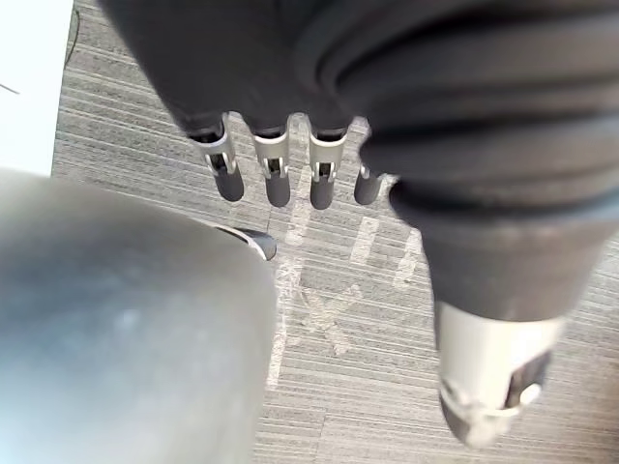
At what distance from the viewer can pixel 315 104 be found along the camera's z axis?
7.4 cm

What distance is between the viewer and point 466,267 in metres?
0.057

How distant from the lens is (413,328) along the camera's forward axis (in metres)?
0.752

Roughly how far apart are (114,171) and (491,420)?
2.320ft

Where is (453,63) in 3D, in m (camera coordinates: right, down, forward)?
(0.019, -0.025, 0.042)

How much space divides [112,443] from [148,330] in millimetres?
30

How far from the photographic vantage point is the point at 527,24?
1.49 inches

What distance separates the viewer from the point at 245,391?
12.9cm

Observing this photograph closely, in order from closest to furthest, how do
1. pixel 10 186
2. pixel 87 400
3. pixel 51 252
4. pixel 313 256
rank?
pixel 87 400
pixel 51 252
pixel 10 186
pixel 313 256

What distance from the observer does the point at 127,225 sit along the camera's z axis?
0.400ft

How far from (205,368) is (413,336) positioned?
0.739 m

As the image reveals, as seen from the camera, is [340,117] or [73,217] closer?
[340,117]

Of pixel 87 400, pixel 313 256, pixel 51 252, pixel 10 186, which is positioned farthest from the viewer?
pixel 313 256

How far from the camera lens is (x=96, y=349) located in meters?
0.082

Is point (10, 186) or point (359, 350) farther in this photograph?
point (359, 350)

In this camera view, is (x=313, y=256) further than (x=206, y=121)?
Yes

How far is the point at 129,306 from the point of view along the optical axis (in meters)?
0.094

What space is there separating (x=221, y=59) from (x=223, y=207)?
583 millimetres

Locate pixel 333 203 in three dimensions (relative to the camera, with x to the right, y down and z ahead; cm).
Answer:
(3.3, -8.3, 66.4)

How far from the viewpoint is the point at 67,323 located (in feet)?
0.270

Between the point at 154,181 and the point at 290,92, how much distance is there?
628mm

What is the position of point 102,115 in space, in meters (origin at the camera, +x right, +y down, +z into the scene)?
(-0.419, -0.241, 0.567)

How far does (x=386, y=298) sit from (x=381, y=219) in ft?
0.643
